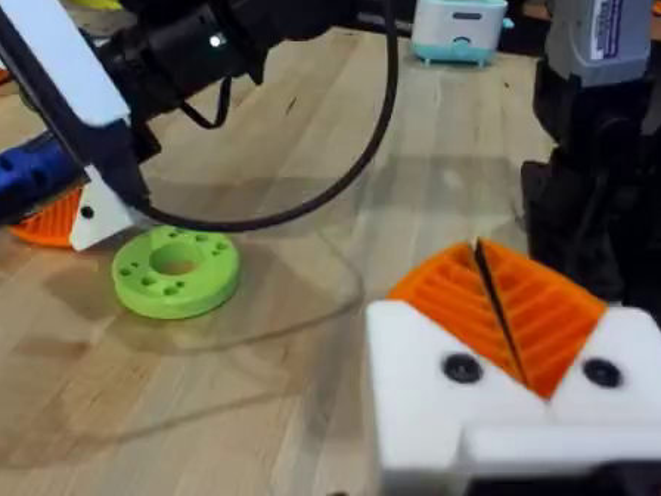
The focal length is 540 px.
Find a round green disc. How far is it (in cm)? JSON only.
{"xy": [174, 269], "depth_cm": 40.5}
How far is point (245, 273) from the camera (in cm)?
41.2
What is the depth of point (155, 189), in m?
0.492
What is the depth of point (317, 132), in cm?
60.8
